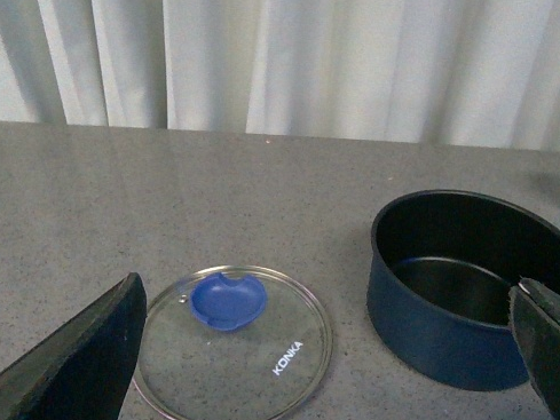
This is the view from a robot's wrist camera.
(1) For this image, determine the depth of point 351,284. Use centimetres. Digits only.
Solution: 44.8
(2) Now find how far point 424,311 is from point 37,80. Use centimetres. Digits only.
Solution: 70.0
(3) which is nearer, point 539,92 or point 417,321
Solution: point 417,321
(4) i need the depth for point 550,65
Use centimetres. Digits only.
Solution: 65.4
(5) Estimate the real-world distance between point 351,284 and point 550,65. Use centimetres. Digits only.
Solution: 47.8
